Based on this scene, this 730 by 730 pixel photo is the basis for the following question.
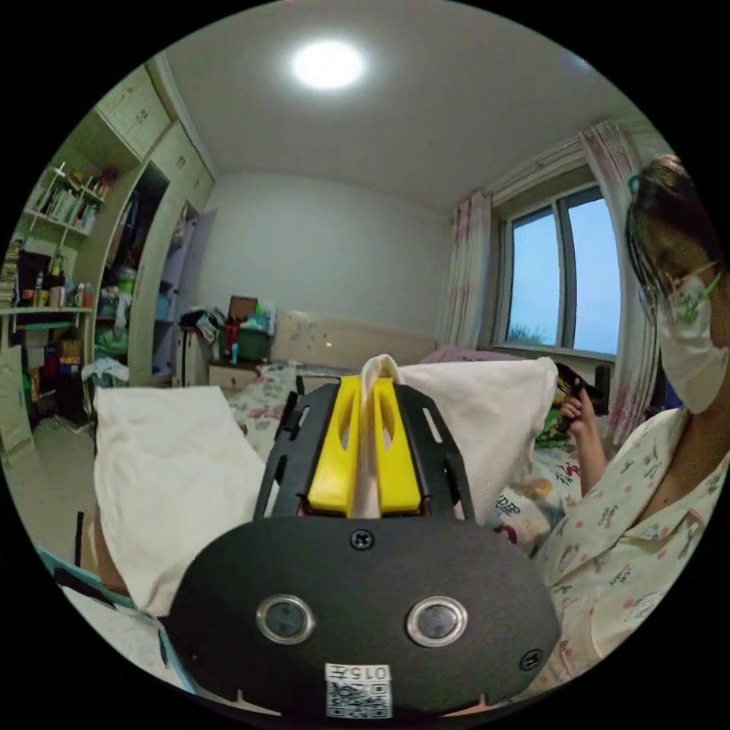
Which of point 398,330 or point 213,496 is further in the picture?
point 398,330

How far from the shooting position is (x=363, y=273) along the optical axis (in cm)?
253.5

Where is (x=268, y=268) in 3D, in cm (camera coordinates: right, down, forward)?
(-119.5, -126.3, 224.1)

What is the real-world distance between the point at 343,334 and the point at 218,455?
2291 mm

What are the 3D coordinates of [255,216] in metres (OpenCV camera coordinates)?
(-1.441, -2.009, 2.065)

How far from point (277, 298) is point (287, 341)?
1.769 ft

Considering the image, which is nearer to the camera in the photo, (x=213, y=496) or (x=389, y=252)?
(x=213, y=496)

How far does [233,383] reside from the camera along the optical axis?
5.996 ft

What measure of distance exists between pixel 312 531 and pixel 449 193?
3.49 metres

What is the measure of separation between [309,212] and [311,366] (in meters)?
2.00

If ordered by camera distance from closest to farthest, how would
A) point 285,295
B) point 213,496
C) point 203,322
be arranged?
1. point 213,496
2. point 203,322
3. point 285,295

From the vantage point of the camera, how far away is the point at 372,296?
2.61 metres

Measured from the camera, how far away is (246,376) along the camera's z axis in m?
1.84

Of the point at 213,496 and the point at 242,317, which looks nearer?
the point at 213,496

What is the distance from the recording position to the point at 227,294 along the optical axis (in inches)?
84.83

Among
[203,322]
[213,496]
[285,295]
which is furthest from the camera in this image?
[285,295]

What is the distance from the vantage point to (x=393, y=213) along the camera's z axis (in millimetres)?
2499

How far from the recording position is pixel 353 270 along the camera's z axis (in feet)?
8.20

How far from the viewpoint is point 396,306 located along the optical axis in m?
2.71

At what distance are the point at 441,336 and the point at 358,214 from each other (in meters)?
2.02

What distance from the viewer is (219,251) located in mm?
2025

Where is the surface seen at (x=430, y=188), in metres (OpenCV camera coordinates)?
(0.847, -2.508, 2.169)

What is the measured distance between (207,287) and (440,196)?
10.952 ft
